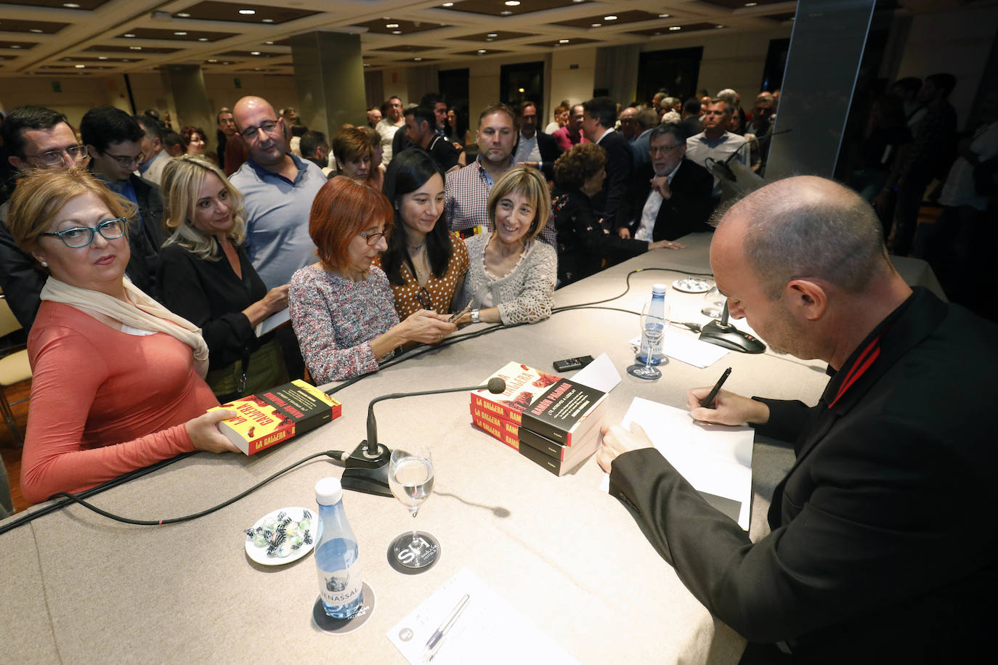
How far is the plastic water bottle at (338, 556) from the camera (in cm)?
80.0
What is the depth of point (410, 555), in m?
0.958
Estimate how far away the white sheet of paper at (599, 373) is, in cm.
157.8
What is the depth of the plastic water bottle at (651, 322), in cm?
172.1
